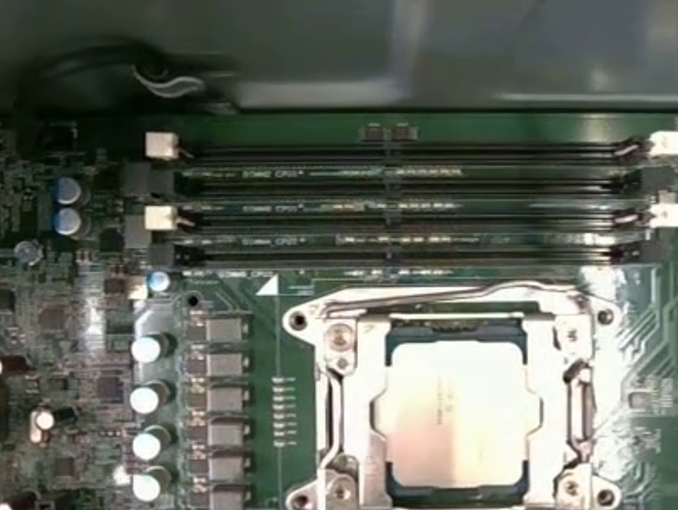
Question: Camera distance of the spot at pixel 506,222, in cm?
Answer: 20.1 centimeters

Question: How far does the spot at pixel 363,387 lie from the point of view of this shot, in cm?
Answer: 19.4 centimeters

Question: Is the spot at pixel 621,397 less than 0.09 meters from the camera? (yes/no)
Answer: no

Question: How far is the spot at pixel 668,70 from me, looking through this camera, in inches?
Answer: 6.8 inches

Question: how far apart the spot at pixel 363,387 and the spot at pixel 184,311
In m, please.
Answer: 0.059 meters

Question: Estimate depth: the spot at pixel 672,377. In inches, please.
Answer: 7.8 inches

